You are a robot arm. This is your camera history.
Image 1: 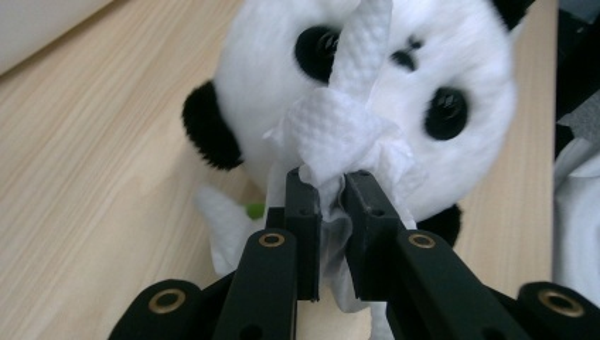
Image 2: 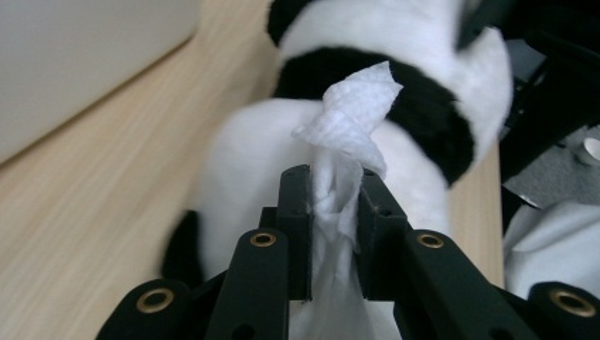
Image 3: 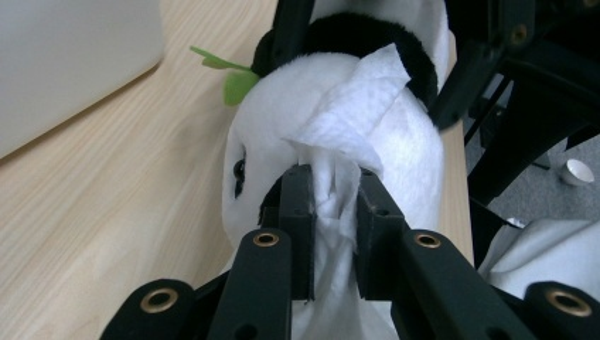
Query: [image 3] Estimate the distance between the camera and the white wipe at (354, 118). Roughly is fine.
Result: 9 cm
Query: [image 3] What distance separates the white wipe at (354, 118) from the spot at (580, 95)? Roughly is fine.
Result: 38 cm
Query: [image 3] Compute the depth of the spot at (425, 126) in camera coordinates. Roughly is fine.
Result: 11 cm
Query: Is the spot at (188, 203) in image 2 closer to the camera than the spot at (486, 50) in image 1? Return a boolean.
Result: False
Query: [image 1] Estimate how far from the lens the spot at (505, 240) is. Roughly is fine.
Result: 19 cm
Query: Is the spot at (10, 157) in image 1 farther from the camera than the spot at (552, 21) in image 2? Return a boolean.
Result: False
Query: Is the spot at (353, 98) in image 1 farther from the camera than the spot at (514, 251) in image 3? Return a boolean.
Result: False
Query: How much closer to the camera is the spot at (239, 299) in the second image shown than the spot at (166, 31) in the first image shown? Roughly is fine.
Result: 17 cm
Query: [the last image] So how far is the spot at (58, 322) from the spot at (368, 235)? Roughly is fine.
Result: 19 cm
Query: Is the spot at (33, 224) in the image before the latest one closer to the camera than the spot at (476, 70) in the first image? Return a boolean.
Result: False
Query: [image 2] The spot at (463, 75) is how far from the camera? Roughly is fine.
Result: 15 cm
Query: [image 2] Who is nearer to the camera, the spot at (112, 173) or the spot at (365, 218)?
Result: The spot at (365, 218)
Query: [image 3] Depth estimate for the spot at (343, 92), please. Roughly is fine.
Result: 10 cm
